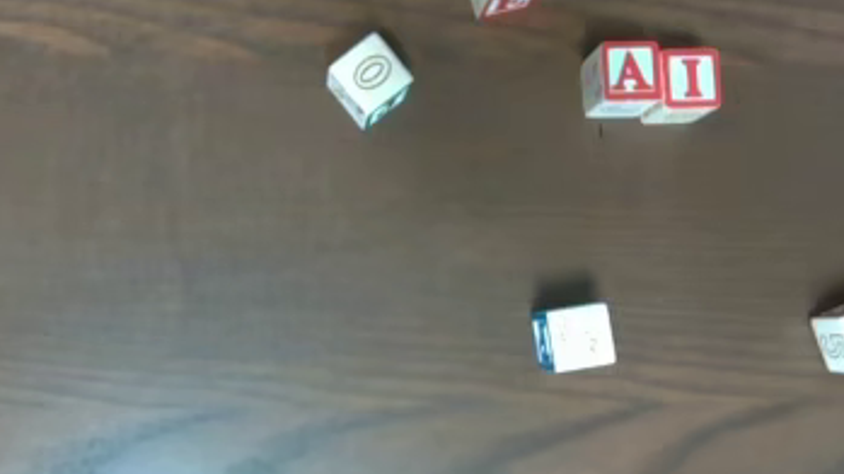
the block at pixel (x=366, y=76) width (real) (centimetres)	3.4
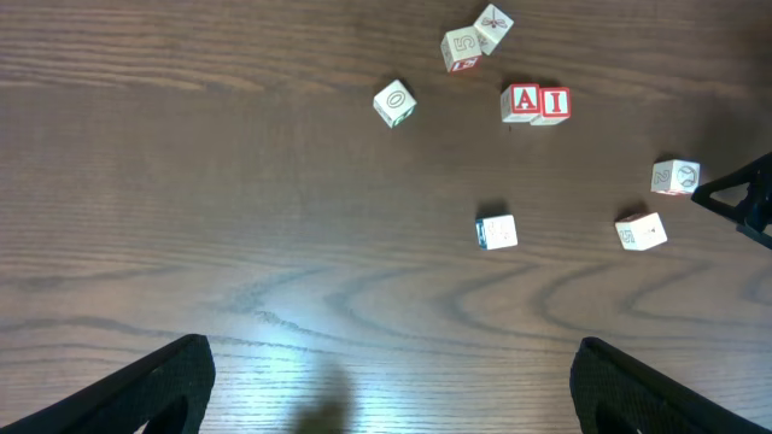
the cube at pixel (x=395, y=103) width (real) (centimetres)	3.5
